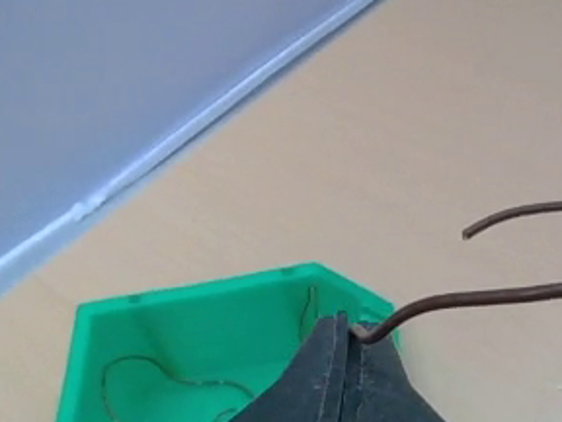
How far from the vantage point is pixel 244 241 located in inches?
22.42

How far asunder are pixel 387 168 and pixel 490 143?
0.275 feet

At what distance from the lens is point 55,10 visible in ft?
1.875

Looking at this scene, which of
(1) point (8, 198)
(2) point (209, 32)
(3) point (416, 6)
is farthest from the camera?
(3) point (416, 6)

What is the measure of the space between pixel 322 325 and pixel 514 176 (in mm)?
448

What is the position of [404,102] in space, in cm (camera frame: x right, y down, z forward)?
(10.5, -9.1, 64.4)

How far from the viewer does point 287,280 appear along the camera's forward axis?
43.1cm

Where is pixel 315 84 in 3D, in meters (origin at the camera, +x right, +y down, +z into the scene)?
(0.032, -0.111, 0.689)

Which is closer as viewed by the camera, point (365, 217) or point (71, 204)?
point (365, 217)

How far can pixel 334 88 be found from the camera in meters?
0.678

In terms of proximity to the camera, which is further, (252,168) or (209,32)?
(209,32)

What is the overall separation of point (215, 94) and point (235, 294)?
1.002 feet

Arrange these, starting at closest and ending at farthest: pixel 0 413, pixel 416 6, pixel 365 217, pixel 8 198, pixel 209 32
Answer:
pixel 0 413 < pixel 365 217 < pixel 8 198 < pixel 209 32 < pixel 416 6

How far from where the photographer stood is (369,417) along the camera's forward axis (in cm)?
9.4

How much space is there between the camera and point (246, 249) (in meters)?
0.563

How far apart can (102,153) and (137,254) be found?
0.108 meters

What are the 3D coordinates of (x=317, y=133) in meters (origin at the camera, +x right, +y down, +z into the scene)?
(0.031, -0.063, 0.639)

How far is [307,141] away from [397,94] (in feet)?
0.295

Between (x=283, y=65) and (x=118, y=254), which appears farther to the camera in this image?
(x=283, y=65)

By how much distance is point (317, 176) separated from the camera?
60.1cm

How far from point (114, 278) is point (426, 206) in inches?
9.18

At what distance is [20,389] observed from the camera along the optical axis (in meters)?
0.519

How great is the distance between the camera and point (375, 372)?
0.367 ft
